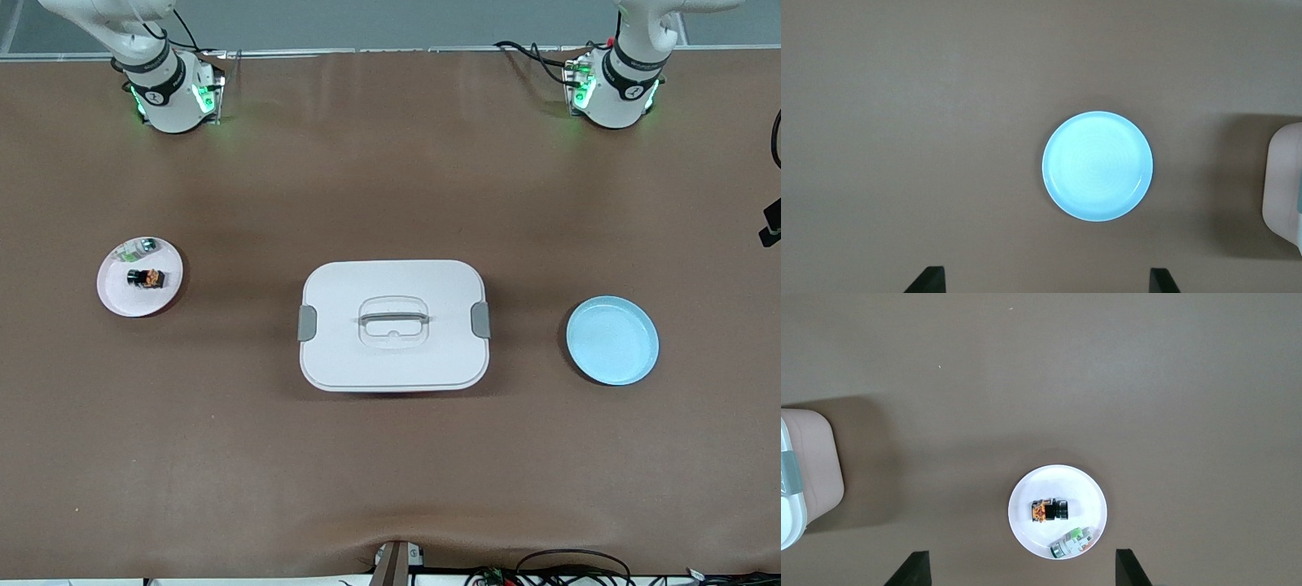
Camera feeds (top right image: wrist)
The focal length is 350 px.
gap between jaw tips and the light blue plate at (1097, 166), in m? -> 0.437 metres.
